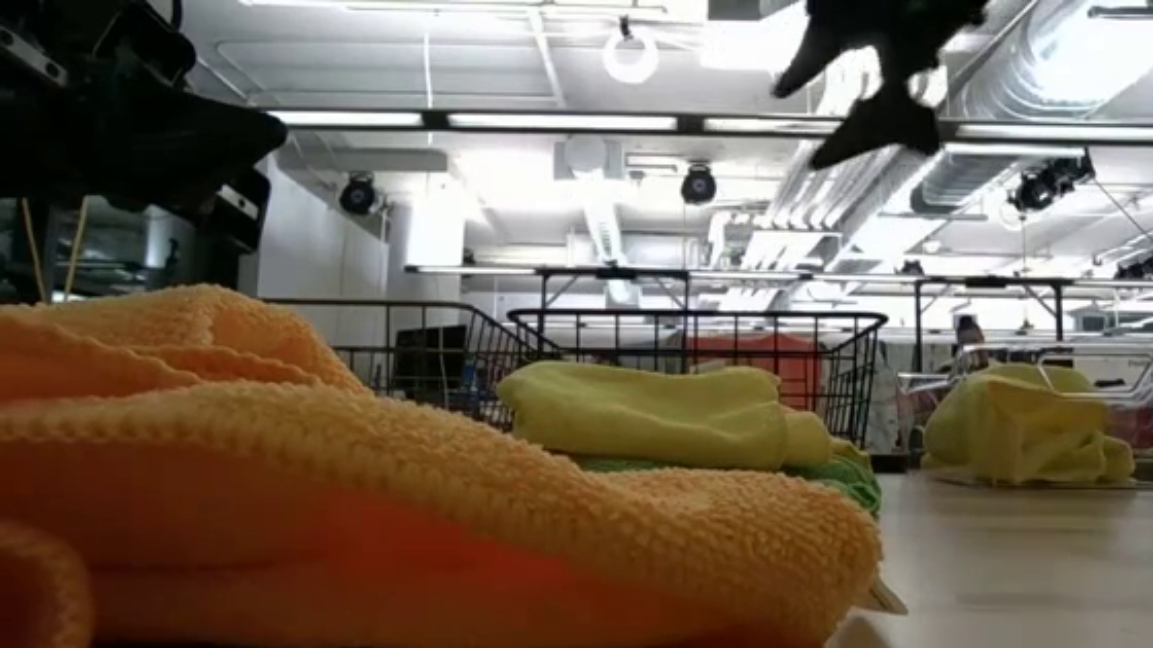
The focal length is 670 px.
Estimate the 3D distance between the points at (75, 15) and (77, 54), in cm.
3.2
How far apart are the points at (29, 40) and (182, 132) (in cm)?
13.5
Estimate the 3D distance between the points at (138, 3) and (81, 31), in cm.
3.2
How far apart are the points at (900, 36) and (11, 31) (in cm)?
47.2
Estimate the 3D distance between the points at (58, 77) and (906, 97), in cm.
48.8
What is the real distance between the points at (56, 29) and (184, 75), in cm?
6.2
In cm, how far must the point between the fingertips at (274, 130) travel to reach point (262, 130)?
0.6
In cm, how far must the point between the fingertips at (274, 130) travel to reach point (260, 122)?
0.7
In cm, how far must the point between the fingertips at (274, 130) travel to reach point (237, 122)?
1.7
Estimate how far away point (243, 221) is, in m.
0.437
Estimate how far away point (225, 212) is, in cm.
42.7
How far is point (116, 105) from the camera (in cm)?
32.6
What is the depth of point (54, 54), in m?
0.340
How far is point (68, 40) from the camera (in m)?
0.346
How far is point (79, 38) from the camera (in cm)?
34.7
